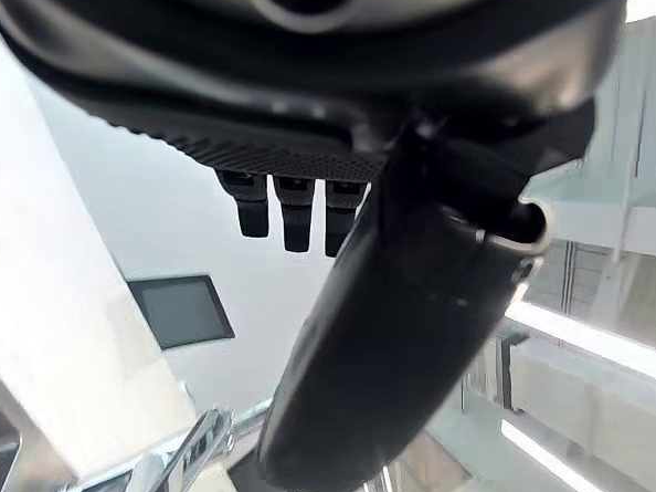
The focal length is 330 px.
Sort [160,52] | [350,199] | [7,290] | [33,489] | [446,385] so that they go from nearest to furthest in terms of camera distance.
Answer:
[160,52]
[446,385]
[350,199]
[33,489]
[7,290]

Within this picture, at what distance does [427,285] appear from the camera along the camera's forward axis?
60 mm

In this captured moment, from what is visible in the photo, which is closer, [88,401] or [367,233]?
[367,233]

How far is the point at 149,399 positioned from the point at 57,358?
0.346 meters

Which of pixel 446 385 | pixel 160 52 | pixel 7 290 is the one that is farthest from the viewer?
pixel 7 290

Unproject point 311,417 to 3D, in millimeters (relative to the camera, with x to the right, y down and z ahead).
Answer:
(-4, 39, 76)

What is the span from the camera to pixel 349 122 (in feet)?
0.170

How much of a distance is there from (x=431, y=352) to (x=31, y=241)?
62.3 cm

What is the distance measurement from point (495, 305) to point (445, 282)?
0.036 ft

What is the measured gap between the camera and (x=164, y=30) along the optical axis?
0.043 metres

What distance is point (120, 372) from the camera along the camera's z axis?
62.7cm

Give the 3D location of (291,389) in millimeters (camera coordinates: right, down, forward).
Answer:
(-8, 33, 75)

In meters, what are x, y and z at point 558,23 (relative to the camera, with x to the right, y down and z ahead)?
(0.027, -0.026, 0.038)

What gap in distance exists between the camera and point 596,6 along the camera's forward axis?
1.42 inches

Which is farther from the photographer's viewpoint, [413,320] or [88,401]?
[88,401]

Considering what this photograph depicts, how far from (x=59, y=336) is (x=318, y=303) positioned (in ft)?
1.751

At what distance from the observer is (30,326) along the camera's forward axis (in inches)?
15.91

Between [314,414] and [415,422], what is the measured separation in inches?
0.92

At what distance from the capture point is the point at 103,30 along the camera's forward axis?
0.043 m

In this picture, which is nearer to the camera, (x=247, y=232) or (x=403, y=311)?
(x=403, y=311)

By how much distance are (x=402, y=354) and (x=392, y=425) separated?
0.020m

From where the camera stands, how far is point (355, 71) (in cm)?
4.5

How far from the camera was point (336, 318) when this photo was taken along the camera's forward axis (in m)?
0.065
